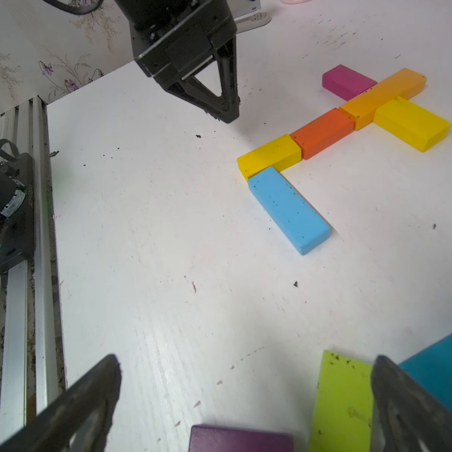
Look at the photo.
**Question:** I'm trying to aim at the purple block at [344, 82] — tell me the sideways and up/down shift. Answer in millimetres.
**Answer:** Go 119mm right and 94mm up.

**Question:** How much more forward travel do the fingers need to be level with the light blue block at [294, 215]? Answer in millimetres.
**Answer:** The light blue block at [294, 215] is 132mm ahead.

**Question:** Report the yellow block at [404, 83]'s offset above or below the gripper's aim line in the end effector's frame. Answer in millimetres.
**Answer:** You'd move 92mm up.

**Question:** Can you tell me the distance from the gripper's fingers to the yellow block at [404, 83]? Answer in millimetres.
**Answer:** Around 312mm, I'd say.

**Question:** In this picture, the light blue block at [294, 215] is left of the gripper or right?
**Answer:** Right, judging by the image.

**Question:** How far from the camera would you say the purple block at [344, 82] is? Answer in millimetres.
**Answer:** 295mm.

